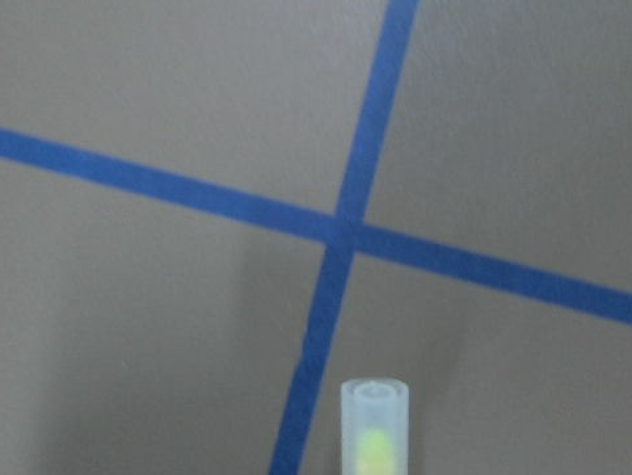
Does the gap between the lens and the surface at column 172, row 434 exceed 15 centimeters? yes
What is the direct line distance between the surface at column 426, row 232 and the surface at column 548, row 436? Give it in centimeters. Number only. 7.9
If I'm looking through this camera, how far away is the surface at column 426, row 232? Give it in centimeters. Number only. 20.4
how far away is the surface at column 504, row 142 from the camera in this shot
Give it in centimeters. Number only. 20.2
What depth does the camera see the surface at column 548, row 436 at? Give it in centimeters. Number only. 20.2
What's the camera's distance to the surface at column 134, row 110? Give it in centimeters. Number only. 21.1
